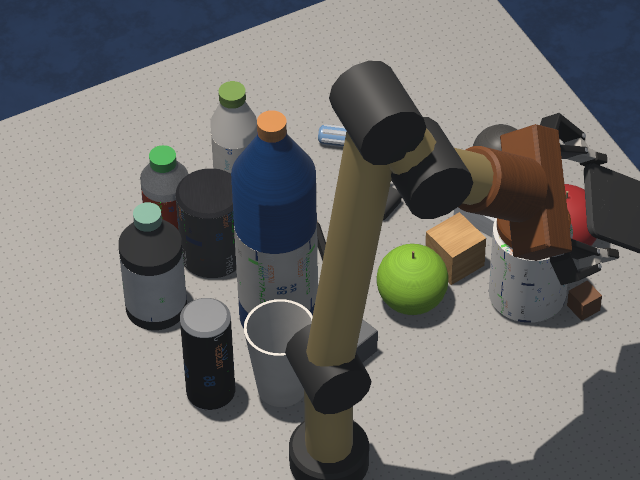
What's the depth of the can at (208,353) in this frame?
Answer:
2.46 m
Which is nearer to us in this shot, pixel (339,291) or the block at (584,300)?
Answer:
pixel (339,291)
how far is the can at (208,353) from pixel (255,359) in real life
Answer:
0.05 m
